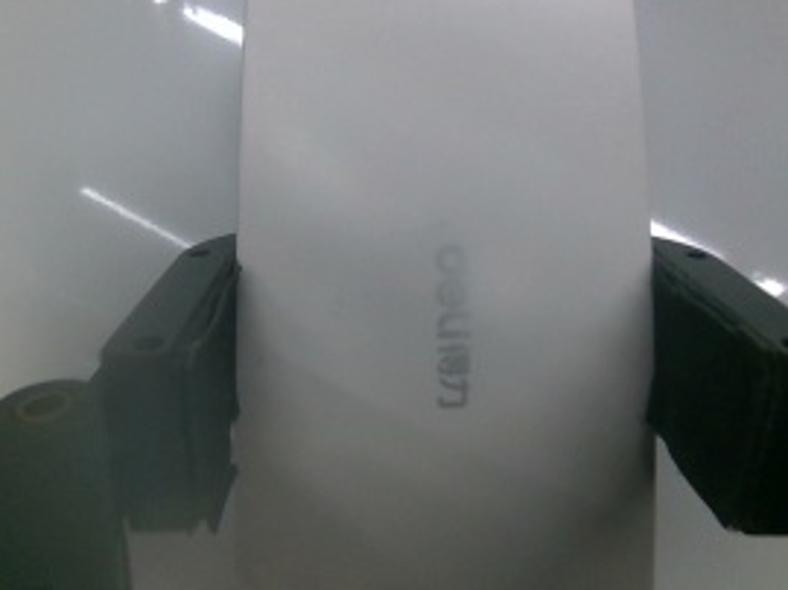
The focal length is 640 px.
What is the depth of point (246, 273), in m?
0.088
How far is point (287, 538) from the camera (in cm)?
8.5
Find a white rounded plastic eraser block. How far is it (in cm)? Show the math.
Pixel: (445, 442)
Endpoints: (240, 251), (649, 251)
Span in the image = 649 - 240 = 409 px
Real span ≈ 5.8 cm
Depth = focal length · real span / span in the image = 640 · 5.8 / 409 = 9.1 cm
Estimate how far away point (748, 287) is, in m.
0.081
